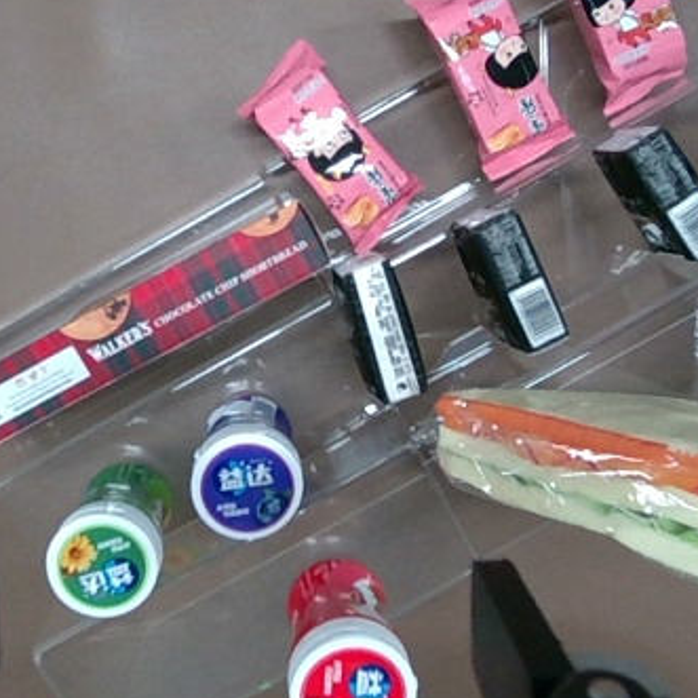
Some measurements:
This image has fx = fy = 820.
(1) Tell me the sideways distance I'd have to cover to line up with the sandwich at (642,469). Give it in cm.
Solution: 15.6 cm right
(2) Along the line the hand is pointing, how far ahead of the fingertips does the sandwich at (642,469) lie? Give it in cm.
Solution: 18.1 cm
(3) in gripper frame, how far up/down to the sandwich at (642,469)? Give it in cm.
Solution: 4.5 cm down
